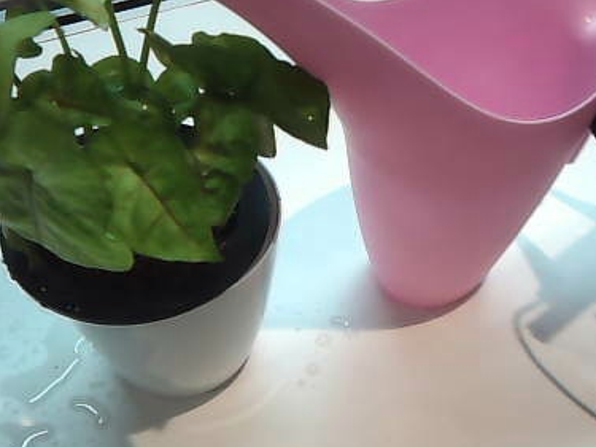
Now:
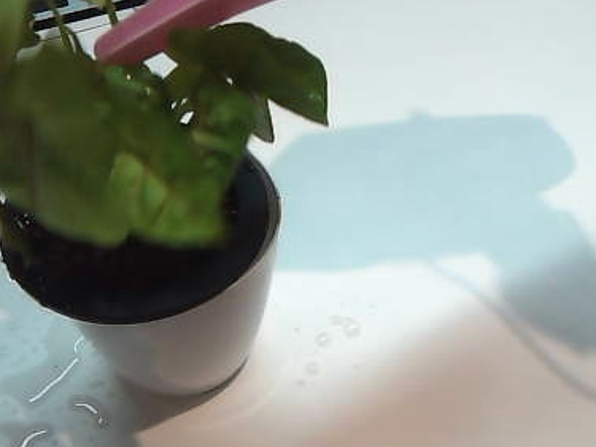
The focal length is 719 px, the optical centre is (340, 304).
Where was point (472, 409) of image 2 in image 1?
[472, 410]
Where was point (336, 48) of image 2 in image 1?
hidden
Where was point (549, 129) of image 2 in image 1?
hidden
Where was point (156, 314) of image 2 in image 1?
[156, 315]
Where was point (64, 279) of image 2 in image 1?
[64, 280]
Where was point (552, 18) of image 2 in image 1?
hidden
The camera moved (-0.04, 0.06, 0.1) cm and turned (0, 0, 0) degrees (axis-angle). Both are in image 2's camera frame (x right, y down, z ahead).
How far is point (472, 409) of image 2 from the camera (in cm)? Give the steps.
Same point in image 1: (472, 410)
Lens distortion: small
Corrected for the turn = (472, 410) rotated by (0, 0, 0) degrees = (472, 410)
Disparity in y = 410 - 409 = 1 px, too small to triangulate
Depth by eye ~ 46.5 cm
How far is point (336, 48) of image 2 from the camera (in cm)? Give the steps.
Same point in image 1: hidden, so can't triangulate
Depth by eye ~ 68.1 cm
